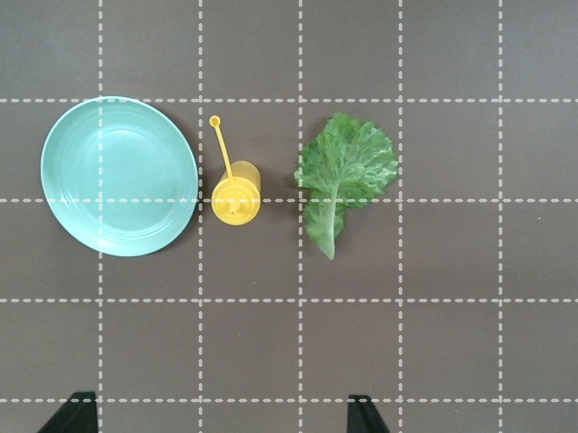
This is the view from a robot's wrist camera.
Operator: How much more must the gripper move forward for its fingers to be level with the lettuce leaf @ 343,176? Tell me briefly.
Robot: About 37.2 cm, forward only.
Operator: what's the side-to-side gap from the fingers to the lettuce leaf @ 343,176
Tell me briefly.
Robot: 12.2 cm right, more or less.
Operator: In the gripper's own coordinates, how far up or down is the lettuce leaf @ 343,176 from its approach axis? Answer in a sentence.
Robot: That's 10.7 cm up, gripper frame.
